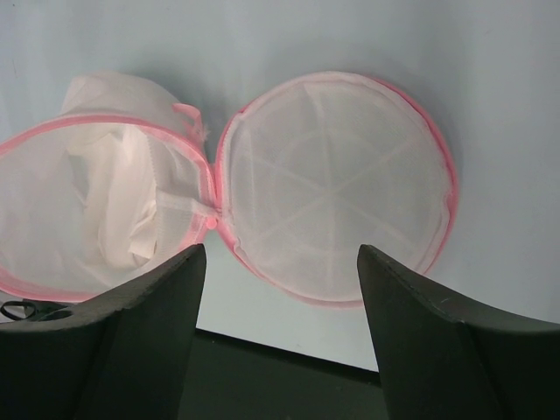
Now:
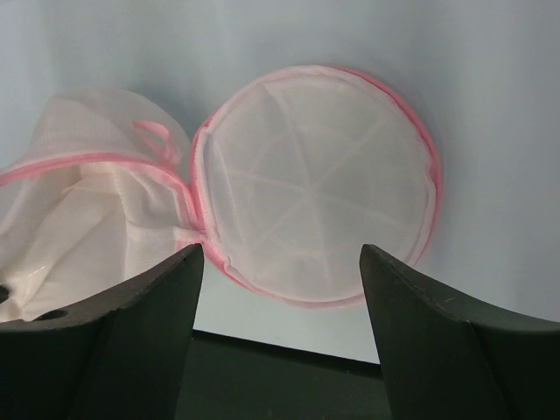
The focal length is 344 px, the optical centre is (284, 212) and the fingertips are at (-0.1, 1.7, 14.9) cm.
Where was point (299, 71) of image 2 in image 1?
[340, 77]
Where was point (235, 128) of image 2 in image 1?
[268, 120]
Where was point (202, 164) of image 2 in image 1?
[229, 148]
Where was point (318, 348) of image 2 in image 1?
[340, 358]
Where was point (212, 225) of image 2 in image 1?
[227, 206]
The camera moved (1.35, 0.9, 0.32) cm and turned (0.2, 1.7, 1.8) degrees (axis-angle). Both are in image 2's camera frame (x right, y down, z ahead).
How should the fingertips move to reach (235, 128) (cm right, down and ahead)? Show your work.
Match in image 1: (268, 120)
Lens distortion: small
Without the rotation = (268, 120) rotated by (-0.2, -1.7, -1.8) degrees = (255, 122)
Disparity in x = 255 - 235 = 20 px
Pixels from centre = 255 - 284 = -29 px
Depth = (focal length · move right - pixels from centre · move ahead) / disparity = (344 · 1.35 - (-29) · 0.32) / 20 = (464.4 - (-9.28)) / 20 = 473.68 / 20 = 23.7 cm
Right of the camera = (x - centre x) · depth / focal length = (235 - 284) · 23.7 / 344 = -3.4 cm
Down from the camera = (y - centre y) · depth / focal length = (128 - 212) · 23.7 / 344 = -5.8 cm
From the fingertips = (right, down, depth) - fingertips = (-3.4, -5.8, 23.7) - (-0.1, 1.7, 14.9) = (-3.3, -7.5, 8.8) cm
Would closing now pinch that exact spot? no
